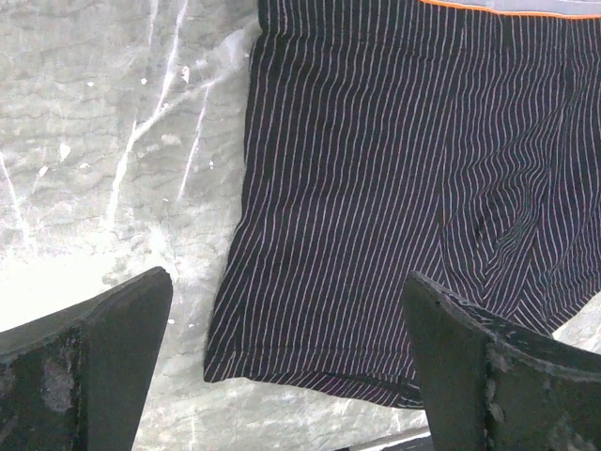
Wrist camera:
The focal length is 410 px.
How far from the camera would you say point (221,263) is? 0.23 meters
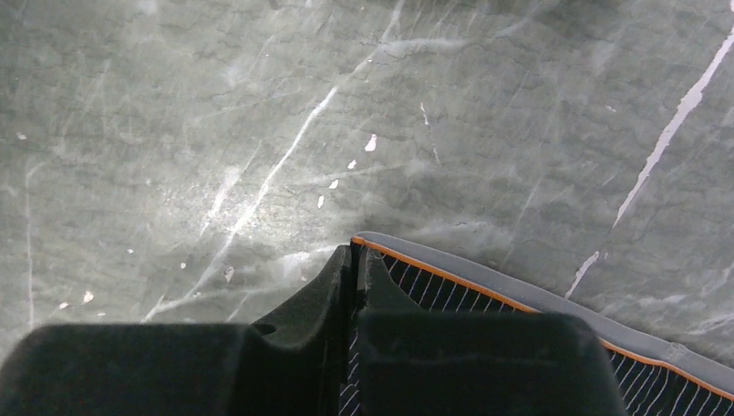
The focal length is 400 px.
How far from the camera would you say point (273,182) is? 0.16 meters
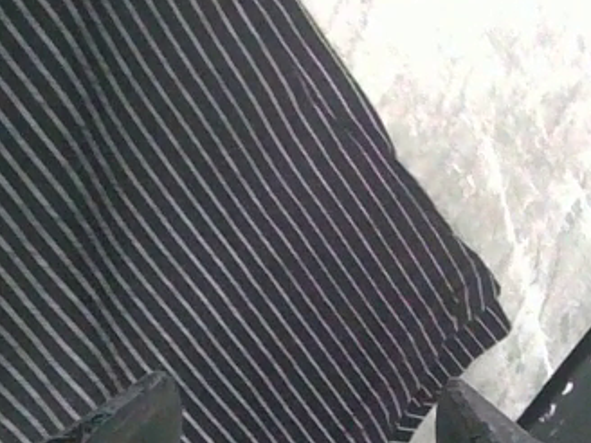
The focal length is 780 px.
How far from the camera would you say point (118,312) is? 0.22 meters
